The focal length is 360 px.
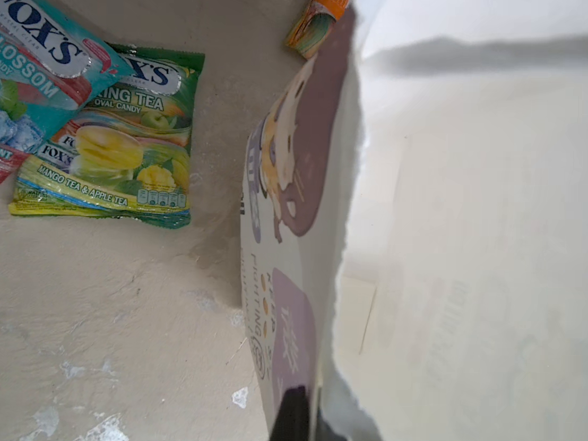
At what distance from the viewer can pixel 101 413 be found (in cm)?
30.2

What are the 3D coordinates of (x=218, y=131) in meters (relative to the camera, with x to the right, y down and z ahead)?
(-0.080, -0.089, 0.380)

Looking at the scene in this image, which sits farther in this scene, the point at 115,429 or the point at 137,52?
the point at 137,52

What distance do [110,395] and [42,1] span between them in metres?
0.311

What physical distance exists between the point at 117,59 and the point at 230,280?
0.695 ft

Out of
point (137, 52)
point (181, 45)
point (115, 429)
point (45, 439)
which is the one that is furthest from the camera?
point (181, 45)

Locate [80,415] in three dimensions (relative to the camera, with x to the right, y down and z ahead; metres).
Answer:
(-0.168, 0.144, 0.295)

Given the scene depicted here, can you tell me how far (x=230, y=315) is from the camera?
0.358m

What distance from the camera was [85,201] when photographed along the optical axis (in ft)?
0.980

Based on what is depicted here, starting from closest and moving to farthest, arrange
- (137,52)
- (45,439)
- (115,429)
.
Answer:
1. (45,439)
2. (115,429)
3. (137,52)

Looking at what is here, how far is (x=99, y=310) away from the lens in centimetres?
31.0

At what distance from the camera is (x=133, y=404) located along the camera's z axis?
0.312 metres

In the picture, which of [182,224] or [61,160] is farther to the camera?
[182,224]

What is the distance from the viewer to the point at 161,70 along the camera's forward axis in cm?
33.6

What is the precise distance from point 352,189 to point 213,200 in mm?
304

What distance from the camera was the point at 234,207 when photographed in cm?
37.5

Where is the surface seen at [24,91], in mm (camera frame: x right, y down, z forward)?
(-203, -91, 273)

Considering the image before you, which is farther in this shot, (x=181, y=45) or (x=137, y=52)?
(x=181, y=45)

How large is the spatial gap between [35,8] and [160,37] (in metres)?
0.108

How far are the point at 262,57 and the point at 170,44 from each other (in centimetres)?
10.4

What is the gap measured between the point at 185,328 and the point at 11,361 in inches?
4.96

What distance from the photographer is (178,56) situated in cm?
34.5

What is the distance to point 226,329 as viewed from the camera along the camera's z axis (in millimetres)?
355
